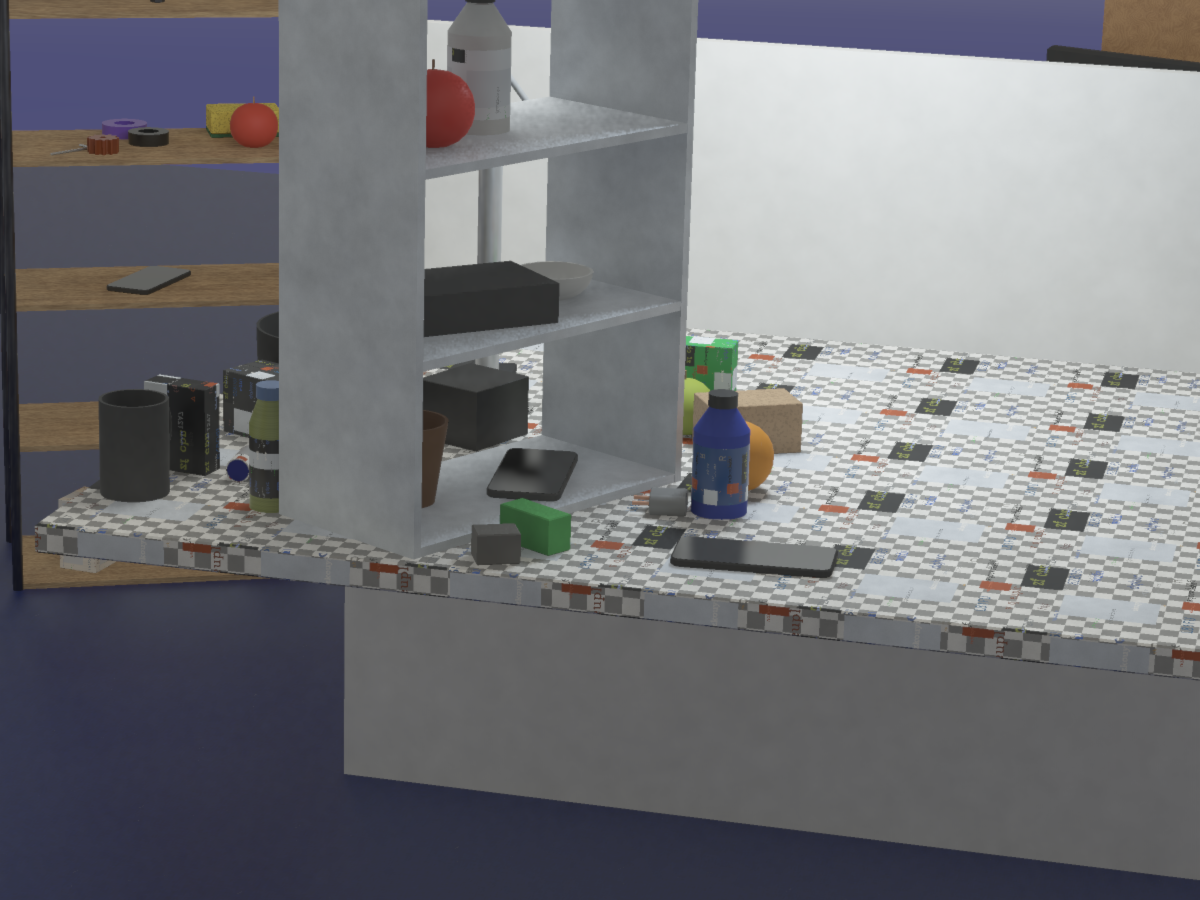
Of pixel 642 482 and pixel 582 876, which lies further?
pixel 582 876

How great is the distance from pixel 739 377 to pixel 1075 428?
0.41 metres

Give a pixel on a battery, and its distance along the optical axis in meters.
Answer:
(239, 466), 3.297 meters

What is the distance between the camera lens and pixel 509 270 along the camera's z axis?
3.22 m

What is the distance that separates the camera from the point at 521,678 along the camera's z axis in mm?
4160

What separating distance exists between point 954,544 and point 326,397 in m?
0.64

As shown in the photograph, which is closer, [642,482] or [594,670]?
[642,482]

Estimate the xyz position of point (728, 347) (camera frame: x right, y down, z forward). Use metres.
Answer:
(0.142, -0.113, 3.532)

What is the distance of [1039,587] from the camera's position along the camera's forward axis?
3050 mm

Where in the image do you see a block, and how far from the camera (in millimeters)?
(538,526), 3100 millimeters

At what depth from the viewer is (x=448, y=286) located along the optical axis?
123.98 inches

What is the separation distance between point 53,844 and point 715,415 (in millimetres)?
1251

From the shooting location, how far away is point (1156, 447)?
11.551 ft

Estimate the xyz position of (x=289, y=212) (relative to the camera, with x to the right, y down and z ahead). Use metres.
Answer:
(-0.301, -0.230, 3.107)

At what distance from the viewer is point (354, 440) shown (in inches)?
122.24

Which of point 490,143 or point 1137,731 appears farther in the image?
point 1137,731

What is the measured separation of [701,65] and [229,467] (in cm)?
90.9

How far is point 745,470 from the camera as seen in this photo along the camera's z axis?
10.585ft

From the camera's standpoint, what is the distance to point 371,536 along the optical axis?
3.12 meters
